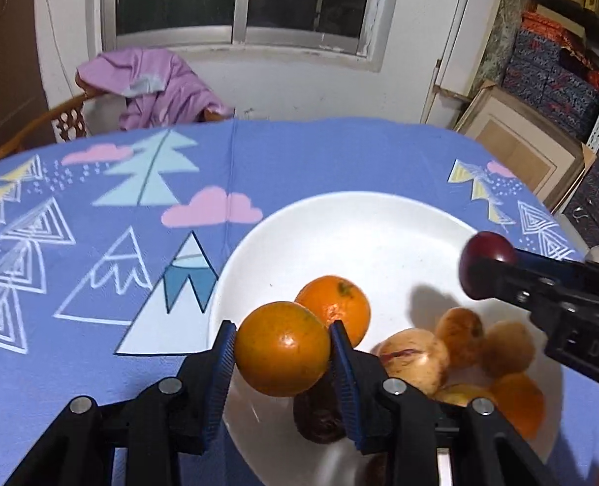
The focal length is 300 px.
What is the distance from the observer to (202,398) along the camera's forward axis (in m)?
0.07

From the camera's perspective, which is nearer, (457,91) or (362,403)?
(362,403)

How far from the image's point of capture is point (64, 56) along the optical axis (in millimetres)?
715

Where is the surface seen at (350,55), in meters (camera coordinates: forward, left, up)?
(1.102, -0.228, 0.799)

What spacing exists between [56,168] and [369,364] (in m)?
0.38

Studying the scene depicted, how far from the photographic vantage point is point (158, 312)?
0.593 ft

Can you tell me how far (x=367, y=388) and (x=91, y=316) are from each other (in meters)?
0.18

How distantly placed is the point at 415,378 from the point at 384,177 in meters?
0.25

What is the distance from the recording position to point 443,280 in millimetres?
232

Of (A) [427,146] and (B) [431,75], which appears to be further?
(B) [431,75]

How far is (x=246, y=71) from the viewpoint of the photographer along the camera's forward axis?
3.349 ft

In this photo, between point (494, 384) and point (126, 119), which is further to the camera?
point (126, 119)

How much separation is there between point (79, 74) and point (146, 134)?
2.117 feet

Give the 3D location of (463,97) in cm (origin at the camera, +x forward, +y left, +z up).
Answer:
(119.7, -80.6, 71.2)

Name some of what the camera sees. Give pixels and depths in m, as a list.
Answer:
- orange (283, 349): 0.099 m
- white plate (364, 231): 0.243 m

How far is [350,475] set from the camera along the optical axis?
0.394ft

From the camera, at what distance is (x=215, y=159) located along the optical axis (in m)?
0.30

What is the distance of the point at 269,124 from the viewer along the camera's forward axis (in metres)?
0.38
